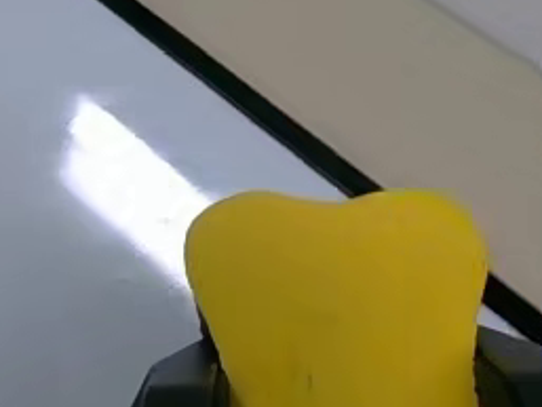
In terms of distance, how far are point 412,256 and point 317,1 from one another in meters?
0.07

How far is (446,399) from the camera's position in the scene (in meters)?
0.09

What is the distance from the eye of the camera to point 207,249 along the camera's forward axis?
9.9cm

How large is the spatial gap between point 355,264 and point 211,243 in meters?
0.02

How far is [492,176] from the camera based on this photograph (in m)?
0.14

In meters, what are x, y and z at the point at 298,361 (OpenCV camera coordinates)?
(0.003, 0.017, 0.088)

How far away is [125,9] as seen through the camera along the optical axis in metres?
0.15

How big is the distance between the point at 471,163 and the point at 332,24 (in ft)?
0.11

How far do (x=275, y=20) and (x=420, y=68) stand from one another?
2.7 cm

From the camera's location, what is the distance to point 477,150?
5.53 inches

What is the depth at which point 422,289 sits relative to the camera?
0.309 feet

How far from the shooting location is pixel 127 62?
0.459ft

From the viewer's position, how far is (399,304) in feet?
0.30

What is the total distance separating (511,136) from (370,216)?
0.05 meters

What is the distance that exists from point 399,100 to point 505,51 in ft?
0.07

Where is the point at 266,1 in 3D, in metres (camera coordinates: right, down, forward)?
(-0.001, -0.035, 0.150)

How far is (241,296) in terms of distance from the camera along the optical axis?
0.310 feet

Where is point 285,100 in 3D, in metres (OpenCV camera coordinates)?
(0.002, -0.017, 0.141)
